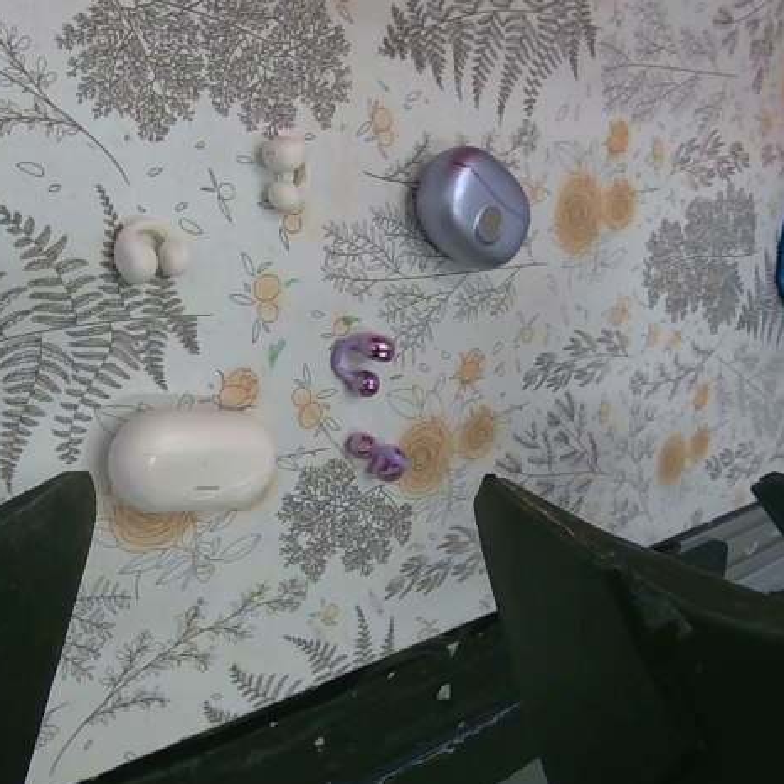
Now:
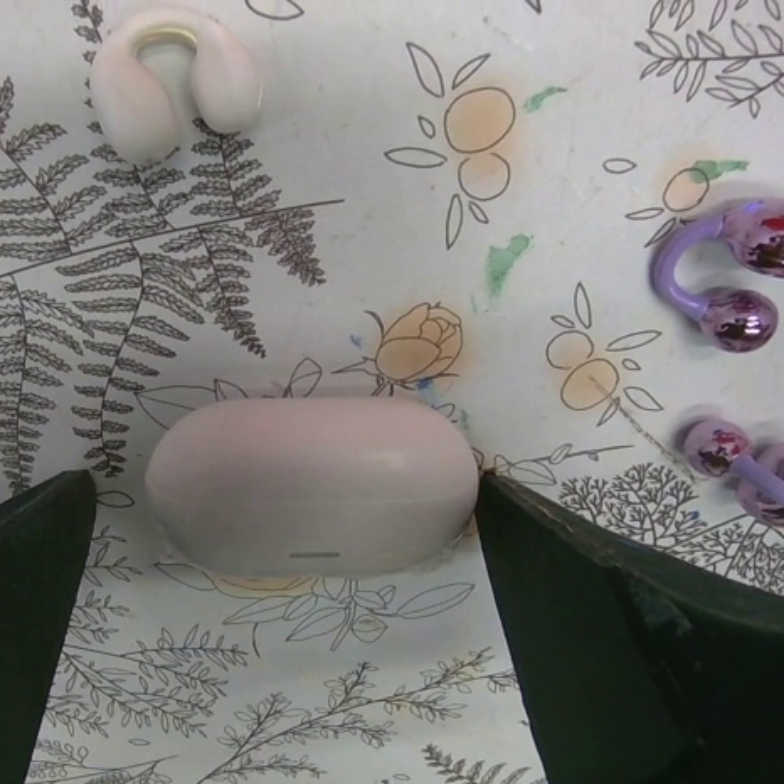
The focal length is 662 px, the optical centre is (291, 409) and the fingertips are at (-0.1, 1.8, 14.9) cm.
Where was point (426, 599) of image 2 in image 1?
[236, 547]
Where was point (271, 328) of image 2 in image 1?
[172, 375]
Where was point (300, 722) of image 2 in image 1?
[157, 655]
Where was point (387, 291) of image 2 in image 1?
[227, 361]
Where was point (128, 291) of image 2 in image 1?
[102, 349]
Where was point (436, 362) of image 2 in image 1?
[246, 399]
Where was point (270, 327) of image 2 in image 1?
[171, 374]
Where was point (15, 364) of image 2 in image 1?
[27, 386]
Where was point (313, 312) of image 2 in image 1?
[193, 368]
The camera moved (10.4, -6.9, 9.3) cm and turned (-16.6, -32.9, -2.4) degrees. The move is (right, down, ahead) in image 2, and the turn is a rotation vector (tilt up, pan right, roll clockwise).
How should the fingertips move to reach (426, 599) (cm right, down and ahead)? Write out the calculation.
Same point in image 1: (236, 547)
Lens distortion: small
Corrected for the turn = (236, 547) rotated by (16.6, 32.9, 2.4) degrees = (643, 359)
Shift in y = 359 - 599 = -240 px
Pixels from centre = 359 - 409 = -50 px
Depth = (focal length × move down - pixels from centre × move ahead) / shift = (662 × (-6.9) - (-50) × 9.3) / (-240) = (-4567.8 - (-465)) / (-240) = -4102.8 / (-240) = 17.1 cm
Right of the camera = (x - centre x) × depth / focal length = (426 - 291) × 17.1 / 662 = 3.5 cm
Down from the camera = (y - centre y) × depth / focal length = (599 - 409) × 17.1 / 662 = 4.9 cm
From the fingertips = (right, down, depth) - fingertips = (3.5, 4.9, 17.1) - (-0.1, 1.8, 14.9) = (3.6, 3.1, 2.2) cm
Would closing now pinch that exact spot? no
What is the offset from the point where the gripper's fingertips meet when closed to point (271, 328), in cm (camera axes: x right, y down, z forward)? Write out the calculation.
Same point in image 1: (172, 375)
Lens distortion: small
Corrected for the turn = (172, 375) rotated by (16.6, 32.9, 2.4) degrees = (583, 162)
Shift in x = 583 - 271 = 312 px
Pixels from centre = 583 - 291 = 292 px
Depth = (focal length × move right - pixels from centre × move ahead) / shift = (662 × 10.4 - 292 × 9.3) / 312 = (6884.8 - 2715.6) / 312 = 4169.2 / 312 = 13.4 cm
Right of the camera = (x - centre x) × depth / focal length = (271 - 291) × 13.4 / 662 = -0.4 cm
Down from the camera = (y - centre y) × depth / focal length = (328 - 409) × 13.4 / 662 = -1.6 cm
From the fingertips = (right, down, depth) - fingertips = (-0.4, -1.6, 13.4) - (-0.1, 1.8, 14.9) = (-0.3, -3.4, -1.5) cm
Would closing now pinch that exact spot? no
